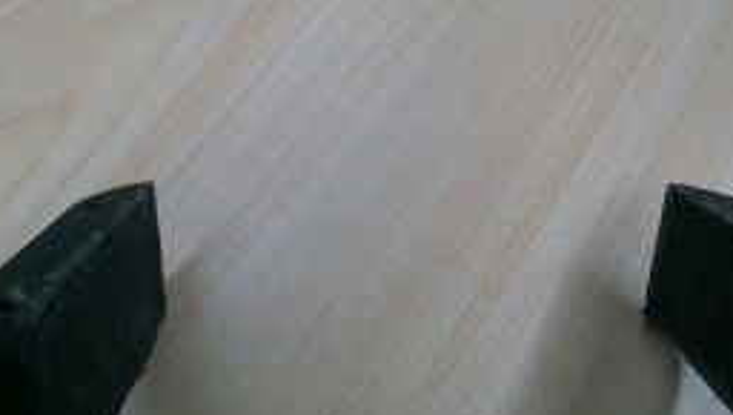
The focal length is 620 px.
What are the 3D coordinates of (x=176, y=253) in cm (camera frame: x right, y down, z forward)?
(-3.4, 0.8, 10.9)

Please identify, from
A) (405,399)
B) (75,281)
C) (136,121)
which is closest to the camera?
(75,281)

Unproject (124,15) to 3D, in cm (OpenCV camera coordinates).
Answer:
(-5.3, -4.2, 13.2)

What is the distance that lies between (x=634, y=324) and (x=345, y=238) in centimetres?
5.1

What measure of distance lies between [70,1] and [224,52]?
0.038m

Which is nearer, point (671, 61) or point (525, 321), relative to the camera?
point (525, 321)

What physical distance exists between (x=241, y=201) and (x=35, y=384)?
0.187 feet

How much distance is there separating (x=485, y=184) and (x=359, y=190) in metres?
0.024

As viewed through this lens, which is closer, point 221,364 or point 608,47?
point 221,364

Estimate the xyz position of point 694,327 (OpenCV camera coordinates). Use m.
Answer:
(0.044, 0.016, 0.085)

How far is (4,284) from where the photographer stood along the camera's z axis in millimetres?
64

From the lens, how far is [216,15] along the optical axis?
0.132 m

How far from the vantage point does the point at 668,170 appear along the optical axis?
0.391 ft

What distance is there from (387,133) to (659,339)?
0.060m

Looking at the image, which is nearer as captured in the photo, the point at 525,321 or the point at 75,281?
the point at 75,281

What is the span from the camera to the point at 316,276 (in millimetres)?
109

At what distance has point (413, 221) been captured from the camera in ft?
0.372

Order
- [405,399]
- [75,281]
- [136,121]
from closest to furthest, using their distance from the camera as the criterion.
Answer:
[75,281] < [405,399] < [136,121]

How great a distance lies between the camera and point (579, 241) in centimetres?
11.3

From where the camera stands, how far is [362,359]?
10.3 cm

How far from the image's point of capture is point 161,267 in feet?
0.333

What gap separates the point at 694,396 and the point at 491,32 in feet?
0.259

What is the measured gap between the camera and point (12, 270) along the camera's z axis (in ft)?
0.218
